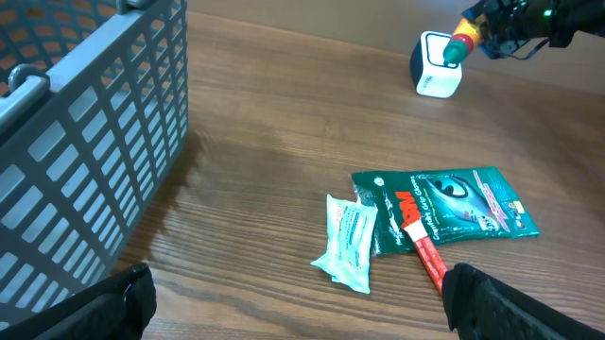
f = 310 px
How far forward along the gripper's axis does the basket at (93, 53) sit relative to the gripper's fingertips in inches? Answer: 5.1
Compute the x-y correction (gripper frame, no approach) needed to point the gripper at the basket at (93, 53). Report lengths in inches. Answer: 5.1 to the left and 2.2 up
